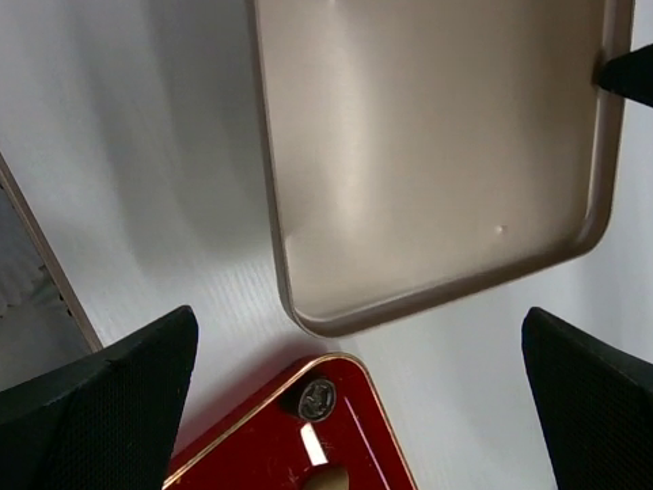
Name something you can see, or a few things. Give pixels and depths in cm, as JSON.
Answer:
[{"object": "lid", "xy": [437, 117], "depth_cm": 21.5}]

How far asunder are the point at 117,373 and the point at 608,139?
255 mm

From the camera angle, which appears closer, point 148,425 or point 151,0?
point 148,425

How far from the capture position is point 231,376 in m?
0.257

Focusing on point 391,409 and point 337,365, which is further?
point 391,409

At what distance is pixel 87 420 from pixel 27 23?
0.156 m

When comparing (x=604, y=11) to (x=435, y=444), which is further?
(x=435, y=444)

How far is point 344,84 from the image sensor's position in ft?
0.628

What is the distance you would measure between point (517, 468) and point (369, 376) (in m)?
0.229

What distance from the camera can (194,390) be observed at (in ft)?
0.809

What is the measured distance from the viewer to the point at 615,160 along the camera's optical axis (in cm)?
26.3

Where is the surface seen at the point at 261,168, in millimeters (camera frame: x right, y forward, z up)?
(-30, 250, 35)

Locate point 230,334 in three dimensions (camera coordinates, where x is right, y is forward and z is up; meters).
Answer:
(-0.045, 0.253, -0.042)

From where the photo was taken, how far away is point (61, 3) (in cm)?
19.6

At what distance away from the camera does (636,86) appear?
241 mm

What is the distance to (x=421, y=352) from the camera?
334 millimetres

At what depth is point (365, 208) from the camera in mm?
207

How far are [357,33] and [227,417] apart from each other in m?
0.180
